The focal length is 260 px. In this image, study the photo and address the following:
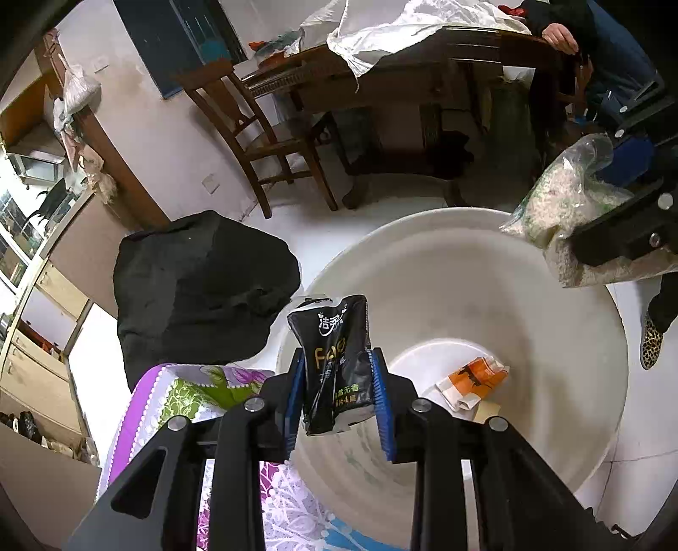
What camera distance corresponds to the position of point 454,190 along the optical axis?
87.5 centimetres

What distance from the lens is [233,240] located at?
37.64 inches

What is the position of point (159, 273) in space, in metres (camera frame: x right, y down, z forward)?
(-0.676, -0.058, 0.820)

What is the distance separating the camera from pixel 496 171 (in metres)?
1.046

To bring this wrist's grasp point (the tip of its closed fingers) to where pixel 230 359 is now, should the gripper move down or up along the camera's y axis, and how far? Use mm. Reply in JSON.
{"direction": "down", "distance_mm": 213}

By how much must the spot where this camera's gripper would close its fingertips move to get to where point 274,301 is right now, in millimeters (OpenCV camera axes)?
(-228, 13, 786)

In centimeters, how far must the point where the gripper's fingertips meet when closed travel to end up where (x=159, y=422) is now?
25.7

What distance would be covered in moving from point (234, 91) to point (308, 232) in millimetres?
892

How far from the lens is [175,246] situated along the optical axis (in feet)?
2.986

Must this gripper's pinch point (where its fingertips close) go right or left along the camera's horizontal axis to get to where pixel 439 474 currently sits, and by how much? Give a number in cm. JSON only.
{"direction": "right", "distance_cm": 2.4}

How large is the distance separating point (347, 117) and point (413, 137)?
376 mm

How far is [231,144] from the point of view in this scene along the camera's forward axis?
995 mm

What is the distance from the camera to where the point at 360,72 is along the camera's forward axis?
33.6 centimetres

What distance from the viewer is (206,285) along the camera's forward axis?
2.681 feet

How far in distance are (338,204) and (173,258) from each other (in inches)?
31.28

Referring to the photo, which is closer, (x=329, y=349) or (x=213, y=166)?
(x=329, y=349)

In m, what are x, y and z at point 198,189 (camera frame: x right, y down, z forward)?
(-0.722, -0.515, 1.137)

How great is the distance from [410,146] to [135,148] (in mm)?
1220

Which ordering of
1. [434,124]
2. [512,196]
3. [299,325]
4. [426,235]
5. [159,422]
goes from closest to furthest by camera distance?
[299,325] → [426,235] → [159,422] → [434,124] → [512,196]

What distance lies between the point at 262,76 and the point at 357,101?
25.8 cm

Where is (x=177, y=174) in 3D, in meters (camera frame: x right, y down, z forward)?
(-0.785, -0.558, 1.009)

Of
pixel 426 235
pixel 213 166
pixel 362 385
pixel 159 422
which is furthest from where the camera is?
pixel 213 166

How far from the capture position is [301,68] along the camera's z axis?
41.7 centimetres

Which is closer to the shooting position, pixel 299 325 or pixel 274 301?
pixel 299 325

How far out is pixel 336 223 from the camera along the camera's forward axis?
3.768 ft

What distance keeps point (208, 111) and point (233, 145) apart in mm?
219

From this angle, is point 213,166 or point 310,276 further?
point 213,166
